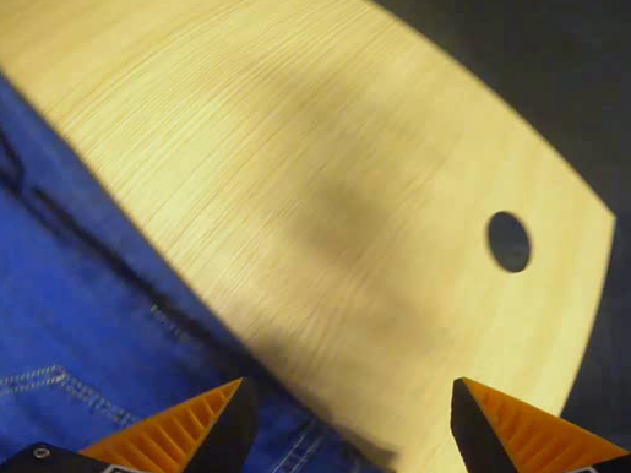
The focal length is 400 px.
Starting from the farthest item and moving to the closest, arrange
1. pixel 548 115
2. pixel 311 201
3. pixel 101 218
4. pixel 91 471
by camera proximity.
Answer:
1. pixel 548 115
2. pixel 311 201
3. pixel 101 218
4. pixel 91 471

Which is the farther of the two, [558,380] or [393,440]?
[558,380]

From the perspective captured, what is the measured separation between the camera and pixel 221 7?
27.1cm

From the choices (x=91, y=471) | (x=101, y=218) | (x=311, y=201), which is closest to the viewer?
(x=91, y=471)

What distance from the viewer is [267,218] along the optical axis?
23.6 centimetres

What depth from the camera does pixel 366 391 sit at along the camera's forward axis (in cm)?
22.4

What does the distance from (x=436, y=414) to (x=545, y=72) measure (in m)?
0.35

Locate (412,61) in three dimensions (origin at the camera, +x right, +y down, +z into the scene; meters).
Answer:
(0.086, -0.182, 0.320)

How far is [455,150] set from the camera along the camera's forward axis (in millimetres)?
303

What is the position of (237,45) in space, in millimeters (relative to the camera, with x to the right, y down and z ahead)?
(-63, -165, 265)

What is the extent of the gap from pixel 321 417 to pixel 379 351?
0.06 m

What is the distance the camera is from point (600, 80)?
0.26 metres

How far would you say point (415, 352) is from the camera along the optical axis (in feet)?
0.79

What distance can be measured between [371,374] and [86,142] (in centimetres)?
24.2

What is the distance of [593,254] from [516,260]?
12.8 centimetres

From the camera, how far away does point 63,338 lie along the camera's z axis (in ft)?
0.56

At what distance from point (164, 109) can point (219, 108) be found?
0.04 metres

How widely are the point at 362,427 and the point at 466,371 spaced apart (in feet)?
0.29

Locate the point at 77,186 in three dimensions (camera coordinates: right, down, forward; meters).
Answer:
(-0.140, -0.032, 0.198)

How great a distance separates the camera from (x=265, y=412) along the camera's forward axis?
0.20 metres

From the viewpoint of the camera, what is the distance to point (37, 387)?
15.6 cm

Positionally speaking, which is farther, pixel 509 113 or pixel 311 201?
pixel 509 113

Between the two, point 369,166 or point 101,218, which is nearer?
point 101,218
